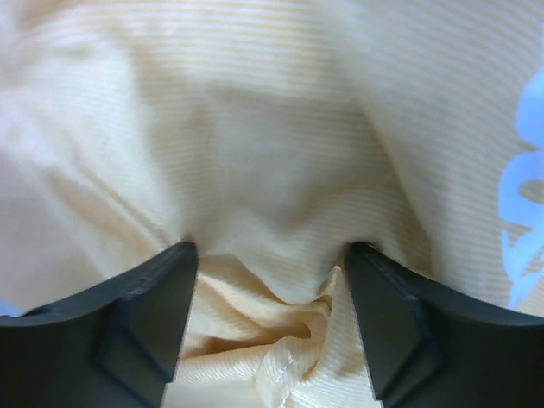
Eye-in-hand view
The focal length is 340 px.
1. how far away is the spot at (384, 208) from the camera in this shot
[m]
0.116 meters
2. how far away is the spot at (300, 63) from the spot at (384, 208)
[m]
0.055 meters
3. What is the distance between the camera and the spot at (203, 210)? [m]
0.135 meters
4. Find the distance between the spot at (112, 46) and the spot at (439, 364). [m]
0.127 meters
